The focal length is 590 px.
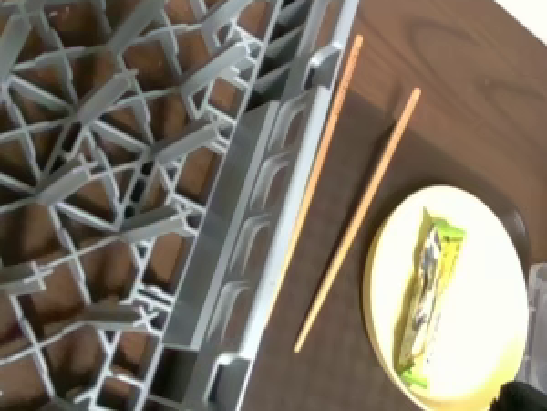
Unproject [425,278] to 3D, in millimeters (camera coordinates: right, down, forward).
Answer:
(124, 60, 500)

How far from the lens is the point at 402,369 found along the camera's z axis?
471 mm

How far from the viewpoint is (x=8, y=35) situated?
12.13 inches

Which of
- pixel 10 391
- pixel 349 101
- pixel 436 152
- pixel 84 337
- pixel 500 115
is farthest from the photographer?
pixel 500 115

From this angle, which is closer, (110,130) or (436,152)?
(110,130)

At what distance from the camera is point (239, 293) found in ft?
1.03

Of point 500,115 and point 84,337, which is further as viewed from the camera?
point 500,115

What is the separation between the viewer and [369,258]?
1.515 feet

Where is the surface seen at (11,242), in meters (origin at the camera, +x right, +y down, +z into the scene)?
(-0.148, 0.021, 0.323)

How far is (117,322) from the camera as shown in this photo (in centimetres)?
31.2

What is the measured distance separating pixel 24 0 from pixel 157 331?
210 mm

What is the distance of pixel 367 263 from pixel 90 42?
0.26 m

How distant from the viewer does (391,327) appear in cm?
47.4

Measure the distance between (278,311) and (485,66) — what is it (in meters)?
0.35

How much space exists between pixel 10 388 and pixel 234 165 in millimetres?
186

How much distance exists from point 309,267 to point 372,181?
9.3 centimetres

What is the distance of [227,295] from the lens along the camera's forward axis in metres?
0.32

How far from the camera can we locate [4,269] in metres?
0.31

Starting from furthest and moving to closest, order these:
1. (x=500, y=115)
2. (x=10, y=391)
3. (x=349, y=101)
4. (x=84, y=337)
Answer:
(x=500, y=115) > (x=349, y=101) > (x=84, y=337) > (x=10, y=391)

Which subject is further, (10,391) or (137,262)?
(137,262)

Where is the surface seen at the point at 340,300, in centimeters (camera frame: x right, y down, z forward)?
(4.9, 7.1, 45.2)

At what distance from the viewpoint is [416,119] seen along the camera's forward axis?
53.5cm

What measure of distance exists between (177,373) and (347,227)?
18.8 centimetres
